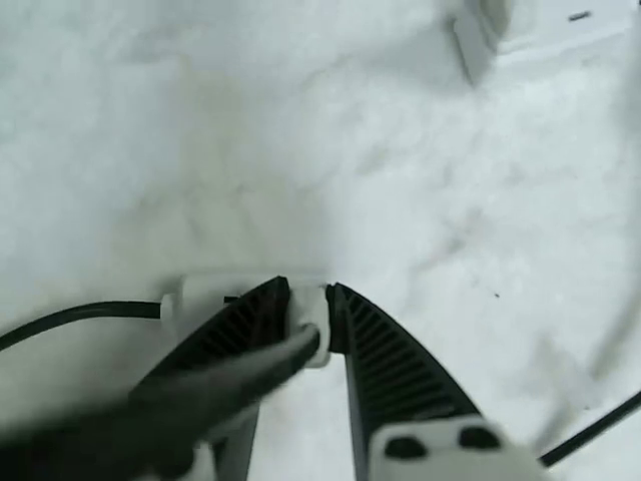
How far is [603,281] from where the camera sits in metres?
0.14

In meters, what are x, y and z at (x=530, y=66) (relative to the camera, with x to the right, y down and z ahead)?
(0.069, -0.054, 0.147)

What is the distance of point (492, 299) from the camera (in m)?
0.14

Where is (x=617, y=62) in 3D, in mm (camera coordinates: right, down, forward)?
(97, -55, 145)

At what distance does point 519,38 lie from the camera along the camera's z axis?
0.15m

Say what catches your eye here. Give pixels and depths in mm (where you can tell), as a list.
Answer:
- white plug (206, 297): 151 mm
- thin black cord (80, 314)

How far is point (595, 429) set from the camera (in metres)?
0.14

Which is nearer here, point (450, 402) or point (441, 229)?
point (450, 402)

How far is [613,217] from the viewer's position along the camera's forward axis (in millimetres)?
143

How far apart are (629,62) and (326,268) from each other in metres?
0.12

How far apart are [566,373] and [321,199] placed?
0.09 m

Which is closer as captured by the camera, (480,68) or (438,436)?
(438,436)

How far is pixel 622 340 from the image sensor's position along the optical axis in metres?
0.14

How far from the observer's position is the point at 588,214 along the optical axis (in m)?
0.14

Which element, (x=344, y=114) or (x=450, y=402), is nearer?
(x=450, y=402)

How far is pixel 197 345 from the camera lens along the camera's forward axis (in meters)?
0.11

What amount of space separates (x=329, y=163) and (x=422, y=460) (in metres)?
0.10

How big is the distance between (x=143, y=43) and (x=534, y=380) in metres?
0.17
